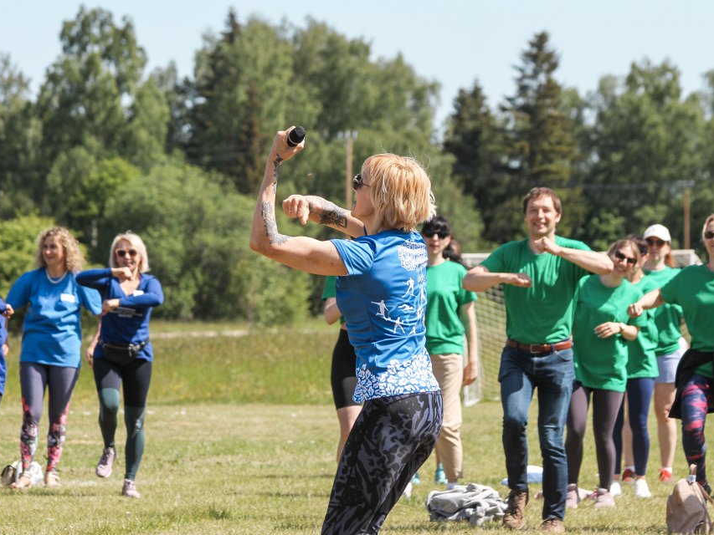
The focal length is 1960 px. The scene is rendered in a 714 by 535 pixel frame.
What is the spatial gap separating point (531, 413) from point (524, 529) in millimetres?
15886

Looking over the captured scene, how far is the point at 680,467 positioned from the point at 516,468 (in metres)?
6.57

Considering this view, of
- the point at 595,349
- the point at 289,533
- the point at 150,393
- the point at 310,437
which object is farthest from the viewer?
the point at 150,393

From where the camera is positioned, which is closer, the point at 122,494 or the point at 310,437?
the point at 122,494

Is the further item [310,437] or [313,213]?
[310,437]

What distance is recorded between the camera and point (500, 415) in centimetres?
2858

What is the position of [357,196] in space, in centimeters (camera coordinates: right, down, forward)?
(0, -28, 786)

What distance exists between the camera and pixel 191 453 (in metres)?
20.5

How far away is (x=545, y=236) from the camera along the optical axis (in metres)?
12.4

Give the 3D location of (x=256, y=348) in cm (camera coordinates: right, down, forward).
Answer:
(-221, 178, 4316)

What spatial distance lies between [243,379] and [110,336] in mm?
20606

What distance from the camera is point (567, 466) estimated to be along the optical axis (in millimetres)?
13583

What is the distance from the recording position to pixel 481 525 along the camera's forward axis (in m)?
12.5

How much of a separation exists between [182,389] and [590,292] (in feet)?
66.8

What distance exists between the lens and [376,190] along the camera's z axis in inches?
304

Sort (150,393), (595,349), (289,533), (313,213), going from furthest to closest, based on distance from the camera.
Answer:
(150,393) > (595,349) > (289,533) > (313,213)

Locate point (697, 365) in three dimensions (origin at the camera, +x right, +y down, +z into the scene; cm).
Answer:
(217, 63, 1251)

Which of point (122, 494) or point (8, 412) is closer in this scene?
point (122, 494)

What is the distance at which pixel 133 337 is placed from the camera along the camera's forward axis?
50.5ft

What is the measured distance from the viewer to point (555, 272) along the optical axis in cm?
1251

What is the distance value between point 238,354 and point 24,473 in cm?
2504

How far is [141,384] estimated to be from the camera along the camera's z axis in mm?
15451

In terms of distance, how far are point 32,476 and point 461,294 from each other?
3.85m
